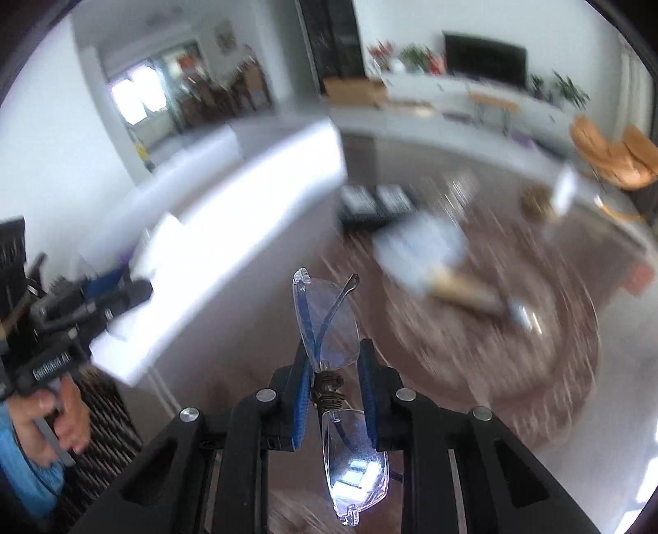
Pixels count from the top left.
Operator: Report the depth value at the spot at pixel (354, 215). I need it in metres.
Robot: Approximately 0.31 metres.
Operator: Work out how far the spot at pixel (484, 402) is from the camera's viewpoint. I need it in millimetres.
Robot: Approximately 179 millimetres.
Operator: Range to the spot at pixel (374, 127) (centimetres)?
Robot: Approximately 190 centimetres.
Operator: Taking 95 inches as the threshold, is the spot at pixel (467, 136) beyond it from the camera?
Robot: No.
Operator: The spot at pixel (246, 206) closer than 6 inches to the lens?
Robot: No.
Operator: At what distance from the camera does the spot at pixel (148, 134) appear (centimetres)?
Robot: Approximately 305 centimetres.
